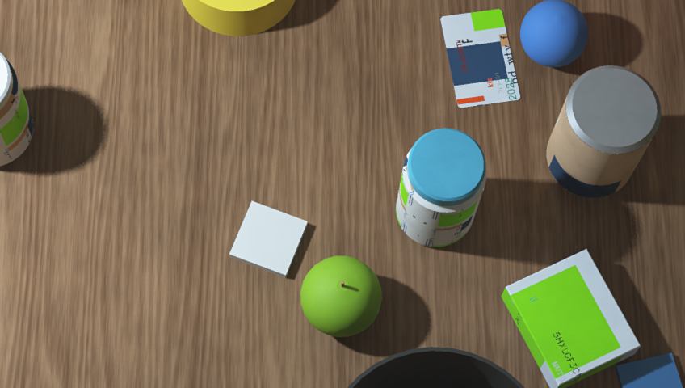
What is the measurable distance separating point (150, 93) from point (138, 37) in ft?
0.17

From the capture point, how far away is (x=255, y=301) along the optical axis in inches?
51.47

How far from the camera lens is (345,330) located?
4.137 feet

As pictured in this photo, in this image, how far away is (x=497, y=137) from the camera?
53.64 inches

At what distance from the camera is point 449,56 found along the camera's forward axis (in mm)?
1385

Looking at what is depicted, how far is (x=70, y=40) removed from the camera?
137.9cm

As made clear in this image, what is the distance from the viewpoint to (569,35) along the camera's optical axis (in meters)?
1.34

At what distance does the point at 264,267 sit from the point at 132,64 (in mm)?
215

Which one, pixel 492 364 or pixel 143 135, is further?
pixel 143 135

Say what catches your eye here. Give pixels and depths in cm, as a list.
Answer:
- card [480, 58]: 138.5 cm
- box [570, 320]: 128.0 cm

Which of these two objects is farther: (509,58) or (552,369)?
(509,58)

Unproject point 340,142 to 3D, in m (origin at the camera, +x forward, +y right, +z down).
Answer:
(1.356, -0.002, -0.043)

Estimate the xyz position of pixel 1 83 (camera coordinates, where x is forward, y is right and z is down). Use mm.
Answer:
(1245, -262, -85)

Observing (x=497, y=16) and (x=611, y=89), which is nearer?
(x=611, y=89)

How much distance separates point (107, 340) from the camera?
4.241 ft

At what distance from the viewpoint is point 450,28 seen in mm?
1394

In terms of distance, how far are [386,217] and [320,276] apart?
10.3cm

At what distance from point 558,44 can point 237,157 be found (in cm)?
28.2
